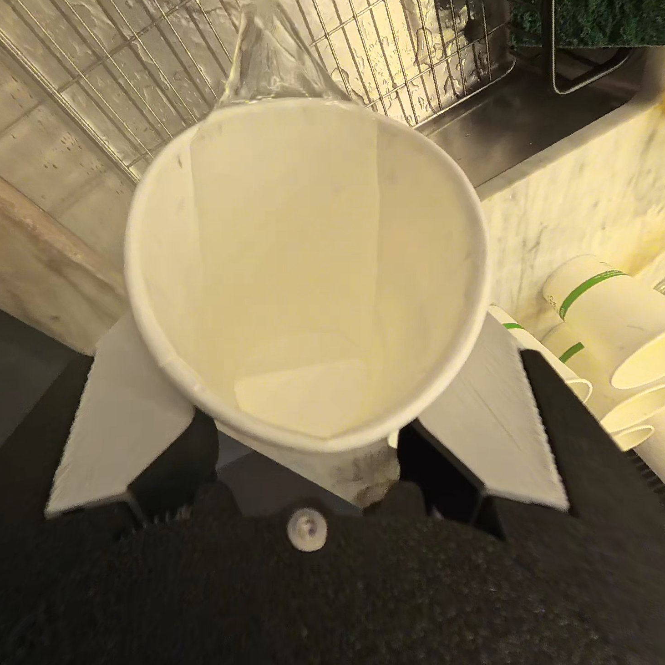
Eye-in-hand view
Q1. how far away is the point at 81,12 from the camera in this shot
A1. Looks like 0.260 m.

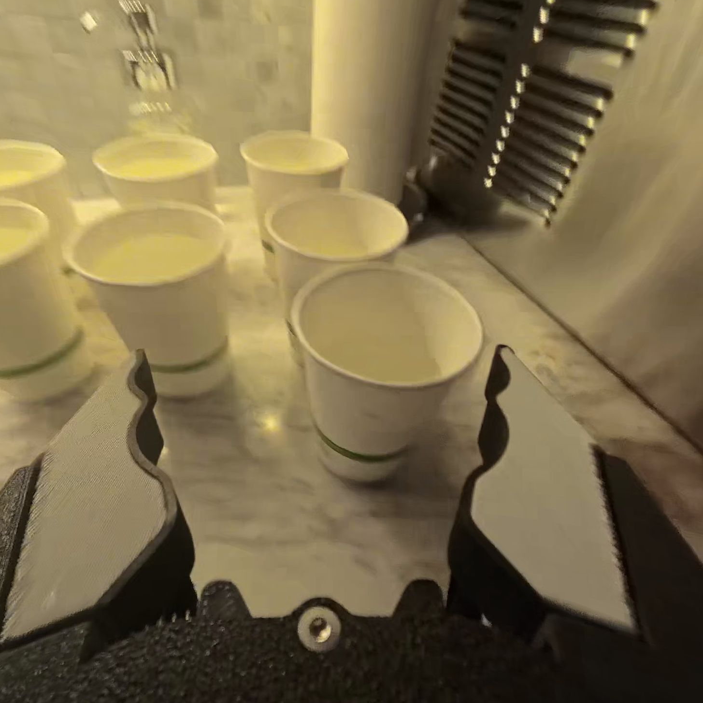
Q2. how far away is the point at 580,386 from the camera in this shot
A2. Looks like 0.321 m.

